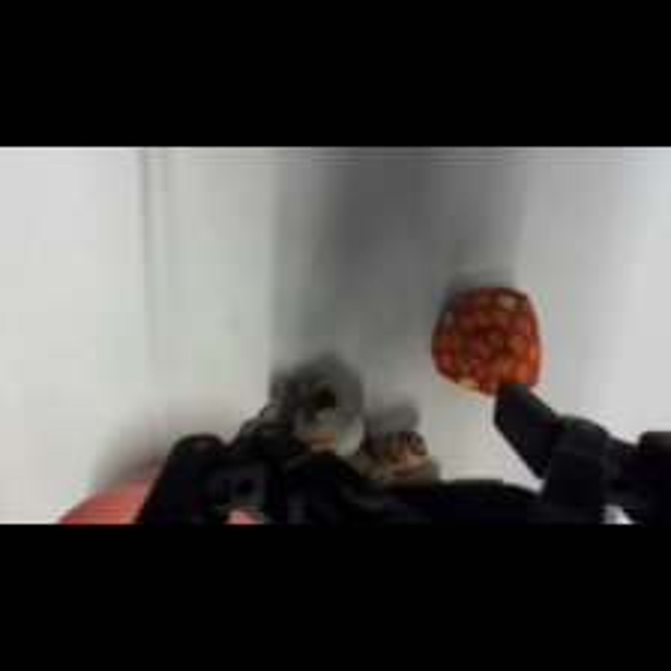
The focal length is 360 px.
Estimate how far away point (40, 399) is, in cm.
27.6
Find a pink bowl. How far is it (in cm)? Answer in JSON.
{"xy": [106, 507], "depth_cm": 25.7}
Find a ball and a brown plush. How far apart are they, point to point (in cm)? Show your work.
Ball: at (486, 339), depth ≈ 21.9 cm
Brown plush: at (322, 408), depth ≈ 22.7 cm
Offset in the image plane ≈ 10.9 cm
Depth offset = 22.7 - 21.9 = 0.8 cm
Distance = √(offset in the image plane² + depth offset²) = √(10.9² + 0.8²) = 10.9 cm
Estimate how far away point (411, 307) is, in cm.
25.9
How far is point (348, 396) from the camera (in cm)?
27.4
